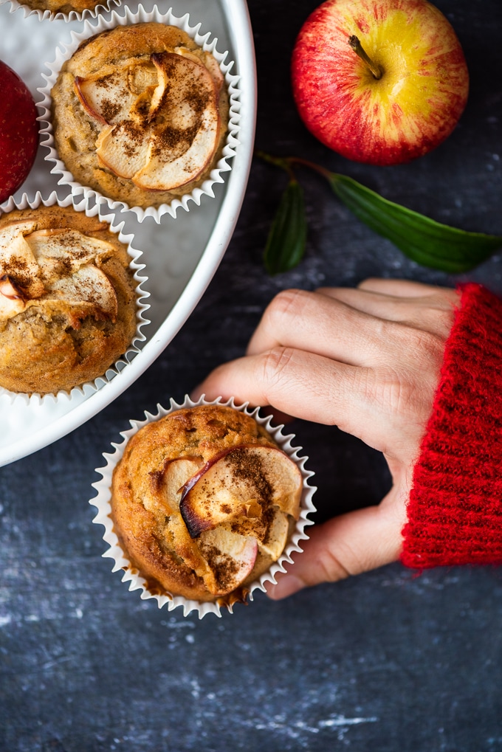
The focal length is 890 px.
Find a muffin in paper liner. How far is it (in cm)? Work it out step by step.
Pixel: (114, 538)
Edge pixels: (105, 533), (312, 485)
Apparent size = √((312 − 105)² + (533 − 485)²) = 212 px
True size ≈ 7.1 cm
Depth = focal length × true size / apparent size = 890 × 7.1 / 212 = 29.8 cm
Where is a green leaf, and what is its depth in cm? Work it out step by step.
Pixel: (286, 232)
Edge pixels: (278, 273), (297, 181)
Apparent size = √((297 − 278)² + (273 − 181)²) = 94 px
True size ≈ 3.5 cm
Depth = focal length × true size / apparent size = 890 × 3.5 / 94 = 33.1 cm
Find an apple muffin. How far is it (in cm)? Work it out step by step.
Pixel: (204, 502)
Edge pixels: (184, 597), (224, 406)
Apparent size = √((224 − 184)² + (597 − 406)²) = 195 px
True size ≈ 6.2 cm
Depth = focal length × true size / apparent size = 890 × 6.2 / 195 = 28.3 cm
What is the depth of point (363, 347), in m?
0.30
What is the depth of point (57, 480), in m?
0.34
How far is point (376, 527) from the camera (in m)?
0.31
